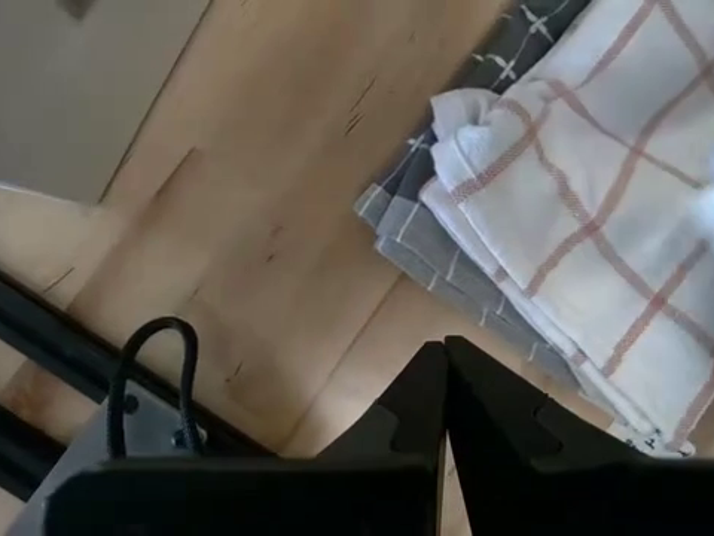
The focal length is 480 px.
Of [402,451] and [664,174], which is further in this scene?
[664,174]

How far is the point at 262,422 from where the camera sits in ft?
0.868

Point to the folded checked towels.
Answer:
(622, 225)

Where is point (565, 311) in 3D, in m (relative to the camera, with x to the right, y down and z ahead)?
(0.100, 0.021, 0.221)

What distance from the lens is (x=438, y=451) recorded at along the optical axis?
0.059 meters

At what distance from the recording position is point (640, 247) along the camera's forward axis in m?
0.226

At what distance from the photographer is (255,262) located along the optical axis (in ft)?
0.876

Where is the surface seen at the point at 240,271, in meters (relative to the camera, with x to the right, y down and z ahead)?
(-0.062, 0.002, 0.267)

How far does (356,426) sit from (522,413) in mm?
23

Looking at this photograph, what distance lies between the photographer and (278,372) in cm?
26.6

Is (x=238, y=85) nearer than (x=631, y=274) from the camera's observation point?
No

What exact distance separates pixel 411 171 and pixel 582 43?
0.104 meters

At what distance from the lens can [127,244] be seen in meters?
0.266

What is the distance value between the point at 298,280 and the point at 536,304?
126 millimetres

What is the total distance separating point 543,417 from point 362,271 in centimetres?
20.6

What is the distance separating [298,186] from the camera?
269 millimetres

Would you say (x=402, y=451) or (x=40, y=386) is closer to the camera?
(x=402, y=451)

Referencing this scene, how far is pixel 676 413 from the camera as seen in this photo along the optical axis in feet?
0.702
